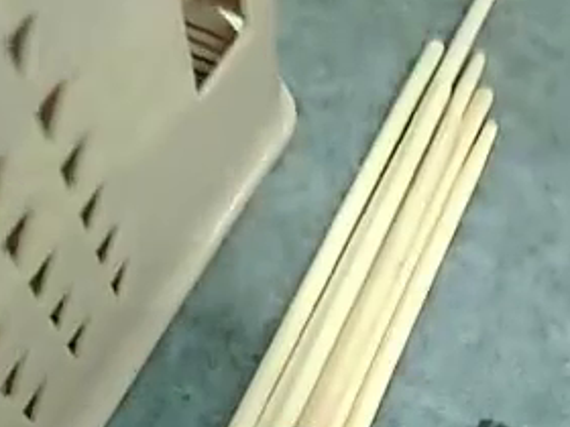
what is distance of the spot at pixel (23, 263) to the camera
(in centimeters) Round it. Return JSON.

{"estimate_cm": 17}

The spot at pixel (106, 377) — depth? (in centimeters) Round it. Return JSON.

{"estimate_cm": 22}

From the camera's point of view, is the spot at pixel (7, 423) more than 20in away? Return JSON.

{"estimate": false}

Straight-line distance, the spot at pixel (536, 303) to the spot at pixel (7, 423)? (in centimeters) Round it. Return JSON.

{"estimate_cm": 13}

